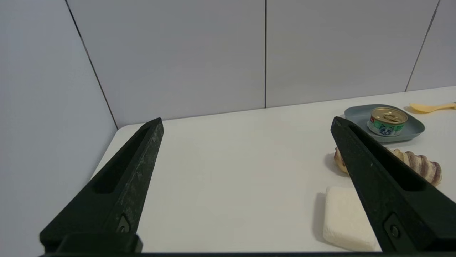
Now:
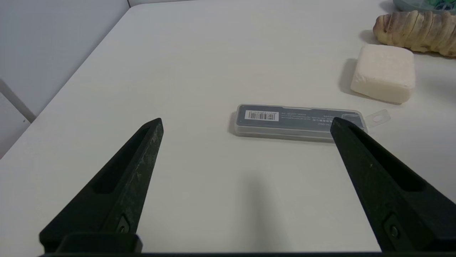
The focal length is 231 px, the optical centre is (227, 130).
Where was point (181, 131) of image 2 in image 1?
out of view
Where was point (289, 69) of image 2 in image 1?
[267, 211]
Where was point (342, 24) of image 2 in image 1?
[308, 146]
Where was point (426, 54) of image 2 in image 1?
hidden
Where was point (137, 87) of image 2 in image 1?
hidden
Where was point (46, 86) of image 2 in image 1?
out of view
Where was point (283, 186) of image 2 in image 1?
out of view
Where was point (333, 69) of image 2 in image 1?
[305, 209]
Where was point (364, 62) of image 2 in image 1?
[330, 212]
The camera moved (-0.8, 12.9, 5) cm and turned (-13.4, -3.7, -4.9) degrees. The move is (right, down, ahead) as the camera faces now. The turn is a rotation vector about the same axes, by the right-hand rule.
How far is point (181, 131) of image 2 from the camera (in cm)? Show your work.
Match in image 1: out of view, so can't triangulate
Depth by eye ≈ 24.5 cm
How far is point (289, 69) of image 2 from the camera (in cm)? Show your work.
Match in image 1: (267, 211)
Lens distortion: small
Without the rotation = (267, 211) rotated by (13.4, 3.7, 4.9) degrees = (275, 158)
Parallax in y = 158 - 69 = 89 px
Pixels from centre = 158 - 130 = 28 px
Depth = (focal length * move down - pixels from centre * move ahead) / parallax = (231 * 12.9 - 28 * 5) / 89 = (2979.9 - 140) / 89 = 2839.9 / 89 = 31.9 cm
